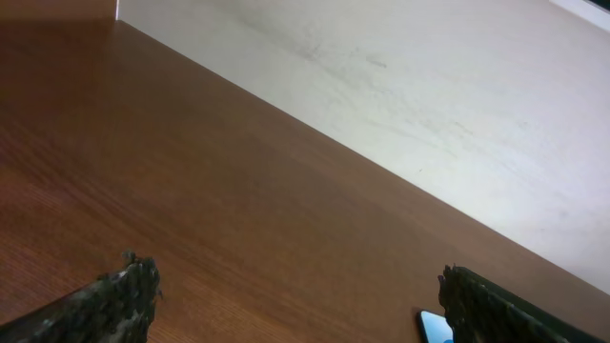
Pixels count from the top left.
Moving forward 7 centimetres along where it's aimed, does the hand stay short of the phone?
Yes.
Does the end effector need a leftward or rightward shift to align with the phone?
Right.
